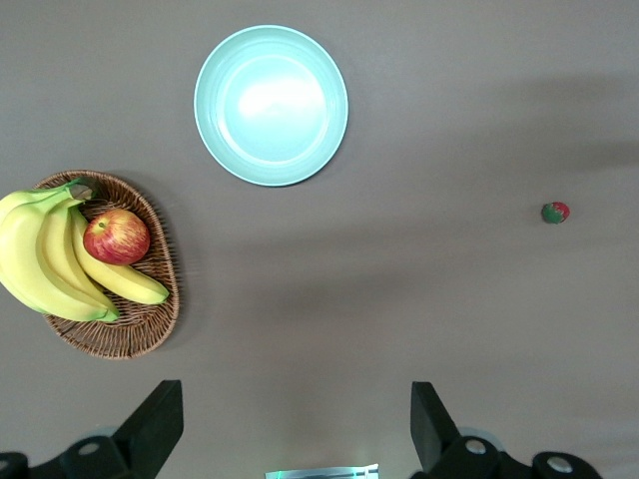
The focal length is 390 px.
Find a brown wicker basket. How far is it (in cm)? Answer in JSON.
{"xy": [143, 326], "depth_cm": 58.3}
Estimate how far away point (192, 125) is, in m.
0.525
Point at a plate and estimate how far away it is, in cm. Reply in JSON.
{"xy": [272, 100], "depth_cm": 51.2}
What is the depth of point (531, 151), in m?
0.535
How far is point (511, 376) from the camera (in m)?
0.618
